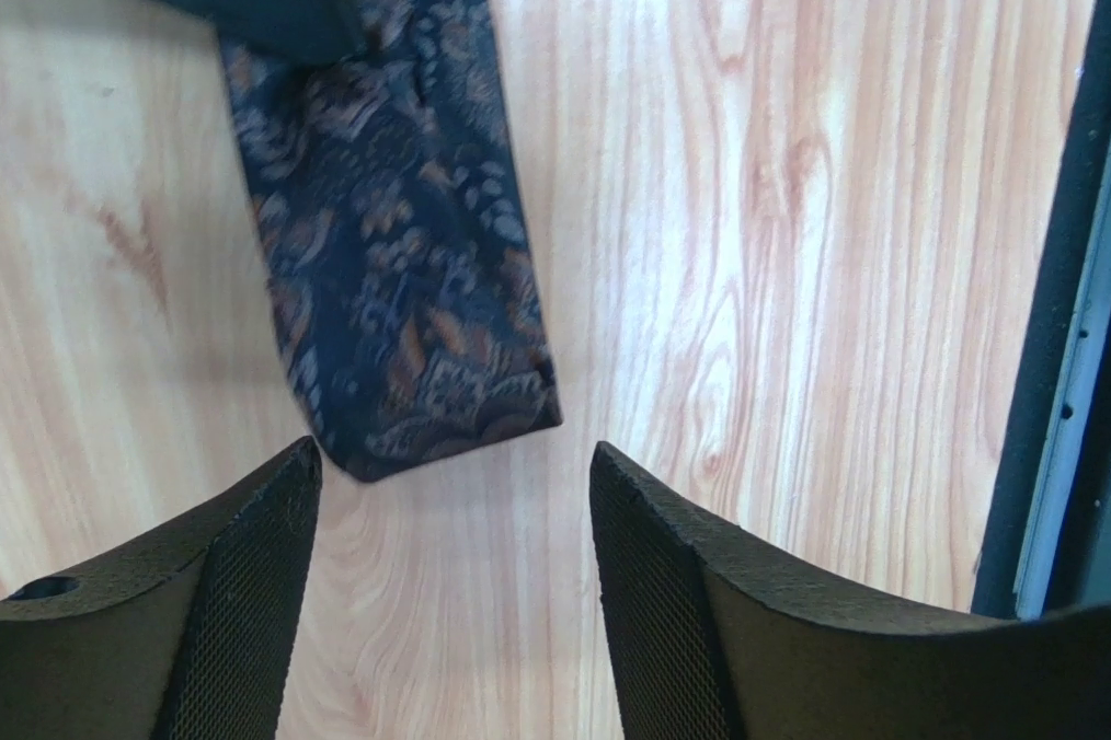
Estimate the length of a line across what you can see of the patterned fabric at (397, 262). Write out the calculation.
Physical span ≈ 7.7 cm
Endpoints: (359, 57), (435, 459)
Apparent span = √((435 − 359)² + (459 − 57)²) = 409 px
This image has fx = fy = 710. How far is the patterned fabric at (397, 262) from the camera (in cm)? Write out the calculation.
Distance from the camera = focal length × physical span ÷ apparent span = 710 × 7.7 ÷ 409 = 13.4 cm
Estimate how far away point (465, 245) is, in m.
0.136
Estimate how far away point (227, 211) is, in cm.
15.2
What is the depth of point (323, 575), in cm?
18.6
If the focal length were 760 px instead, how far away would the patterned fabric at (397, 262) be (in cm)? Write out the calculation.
Distance from the camera = focal length × physical span ÷ apparent span = 760 × 7.7 ÷ 409 = 14.3 cm
